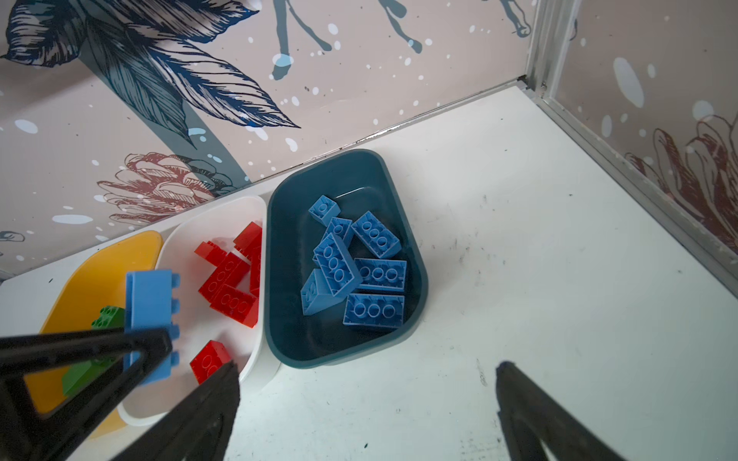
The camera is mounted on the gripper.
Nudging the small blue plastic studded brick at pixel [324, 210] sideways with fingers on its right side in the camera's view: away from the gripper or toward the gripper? away from the gripper
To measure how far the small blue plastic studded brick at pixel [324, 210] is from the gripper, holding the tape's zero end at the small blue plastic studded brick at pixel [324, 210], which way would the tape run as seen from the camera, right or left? right
